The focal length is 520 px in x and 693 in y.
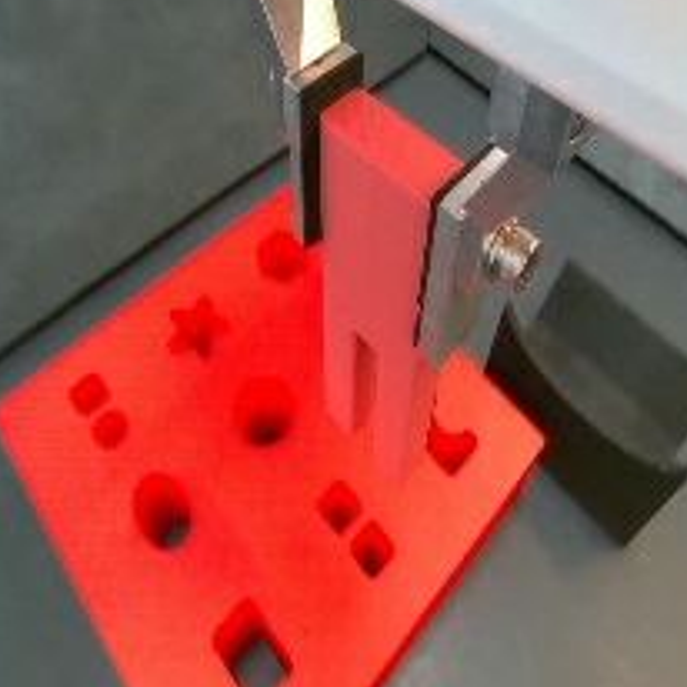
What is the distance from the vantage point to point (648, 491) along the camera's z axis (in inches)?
11.29

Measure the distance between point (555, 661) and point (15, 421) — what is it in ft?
1.06

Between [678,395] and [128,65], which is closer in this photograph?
[678,395]

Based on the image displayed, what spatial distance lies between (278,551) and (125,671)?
81mm

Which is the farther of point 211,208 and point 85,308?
point 211,208

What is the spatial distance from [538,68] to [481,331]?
13.19 inches

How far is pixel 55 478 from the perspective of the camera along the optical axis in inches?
10.96

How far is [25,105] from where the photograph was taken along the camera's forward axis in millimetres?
370

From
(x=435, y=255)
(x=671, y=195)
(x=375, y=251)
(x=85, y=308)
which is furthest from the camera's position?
(x=671, y=195)

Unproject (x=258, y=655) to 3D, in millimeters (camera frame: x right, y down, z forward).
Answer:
(-47, 130, 284)

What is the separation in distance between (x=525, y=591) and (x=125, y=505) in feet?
0.76

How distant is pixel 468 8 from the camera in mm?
77

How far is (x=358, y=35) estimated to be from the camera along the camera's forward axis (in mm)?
513

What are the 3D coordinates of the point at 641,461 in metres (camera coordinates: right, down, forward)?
(0.164, 0.049, 0.281)

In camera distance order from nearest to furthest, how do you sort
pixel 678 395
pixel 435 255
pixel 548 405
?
pixel 435 255 < pixel 548 405 < pixel 678 395

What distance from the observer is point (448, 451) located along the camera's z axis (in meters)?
0.31

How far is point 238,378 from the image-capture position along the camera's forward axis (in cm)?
31.3

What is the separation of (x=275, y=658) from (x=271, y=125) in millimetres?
343

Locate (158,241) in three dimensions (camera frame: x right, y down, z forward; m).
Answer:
(-0.152, -0.062, 0.432)

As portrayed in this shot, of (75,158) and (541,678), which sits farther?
(75,158)

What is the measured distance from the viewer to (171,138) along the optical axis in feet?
1.41

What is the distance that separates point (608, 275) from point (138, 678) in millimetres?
403

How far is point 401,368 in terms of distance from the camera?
151 millimetres
